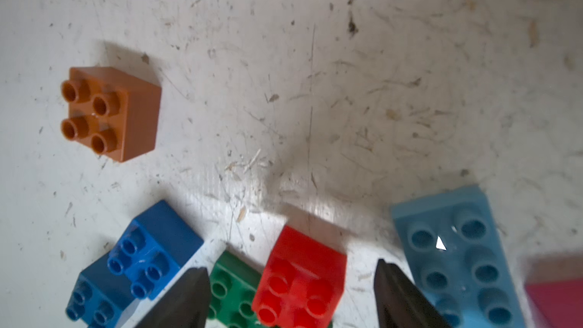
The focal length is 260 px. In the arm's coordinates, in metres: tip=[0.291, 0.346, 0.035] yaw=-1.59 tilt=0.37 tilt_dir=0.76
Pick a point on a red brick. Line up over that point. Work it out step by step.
Red brick: at (302, 295)
Going straight down, the gripper lands at: (295, 263)
Gap right in the picture ≈ 0.004 m
Gap up in the picture ≈ -0.012 m
Picture right, in the arm's axes = (cos(yaw), sin(yaw)) = (cos(-1.59), sin(-1.59)) = (-0.019, -1.000)
Picture up, in the arm's axes = (-sin(yaw), cos(yaw)) = (1.000, -0.019)
Move = gap right × picture right + gap up × picture up = 0.004 × (-0.019, -1.000) + (-0.012) × (1.000, -0.019) = (-0.012, -0.004) m
Target = tip + move = (0.291, 0.346) + (-0.012, -0.004) = (0.279, 0.342) m
Distance to move = √((-0.012)² + (-0.004)²) = 0.013 m
Lined up before moving (within 0.02 m)? 0.013 < 0.02, so yes
